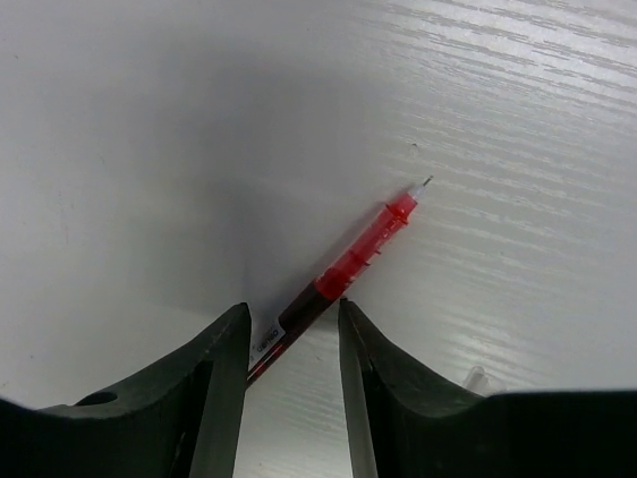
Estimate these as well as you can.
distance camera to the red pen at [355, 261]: 14.3 cm
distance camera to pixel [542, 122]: 13.2 cm
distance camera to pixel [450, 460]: 4.0 cm
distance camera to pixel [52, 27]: 13.2 cm
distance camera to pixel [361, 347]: 10.1 cm
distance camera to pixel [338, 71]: 13.1 cm
